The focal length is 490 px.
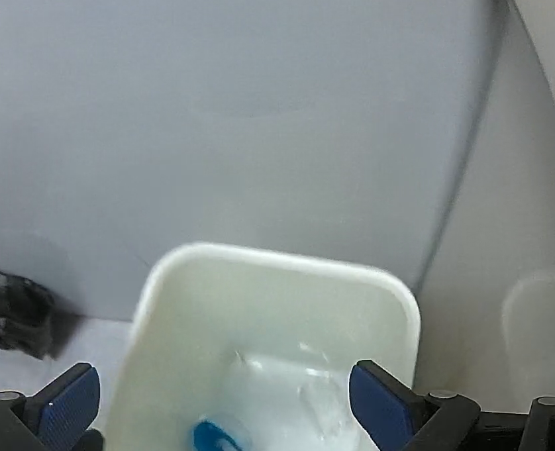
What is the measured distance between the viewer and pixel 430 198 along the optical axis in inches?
15.77

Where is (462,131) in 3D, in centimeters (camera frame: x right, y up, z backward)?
(13.1, 6.7, -32.6)

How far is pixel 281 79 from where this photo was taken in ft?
1.005

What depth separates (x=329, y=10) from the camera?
255 mm

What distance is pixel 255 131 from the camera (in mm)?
353

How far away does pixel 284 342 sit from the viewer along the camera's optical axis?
0.490m

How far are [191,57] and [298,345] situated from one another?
304 mm

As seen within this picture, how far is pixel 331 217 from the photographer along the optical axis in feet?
1.459

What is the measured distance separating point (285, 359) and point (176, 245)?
0.573 ft

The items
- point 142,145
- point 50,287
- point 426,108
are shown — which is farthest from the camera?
point 50,287

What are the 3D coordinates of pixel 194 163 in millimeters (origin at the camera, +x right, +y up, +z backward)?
(-67, 50, -395)

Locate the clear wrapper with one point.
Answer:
[320, 407]

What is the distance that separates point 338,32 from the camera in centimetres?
26.8

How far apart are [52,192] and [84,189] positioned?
0.041 meters

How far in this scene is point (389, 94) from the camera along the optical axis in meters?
0.306

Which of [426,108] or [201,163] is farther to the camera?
[201,163]

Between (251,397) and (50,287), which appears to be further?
(50,287)

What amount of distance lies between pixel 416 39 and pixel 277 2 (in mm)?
82
